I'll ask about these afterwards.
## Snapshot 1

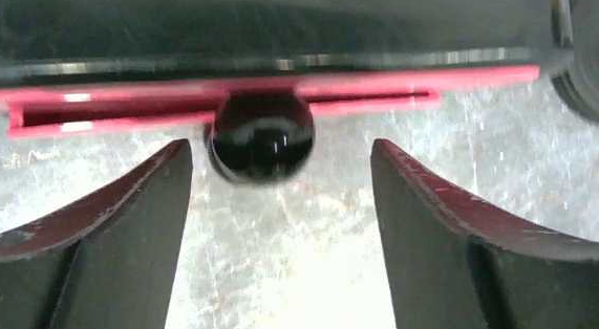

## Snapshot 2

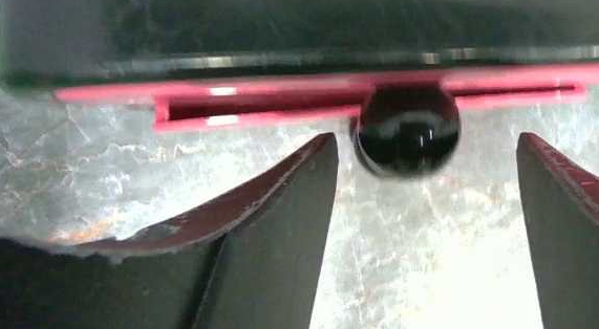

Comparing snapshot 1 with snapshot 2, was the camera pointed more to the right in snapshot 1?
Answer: yes
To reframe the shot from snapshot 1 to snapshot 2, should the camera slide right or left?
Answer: left
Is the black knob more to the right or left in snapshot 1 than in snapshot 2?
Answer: left
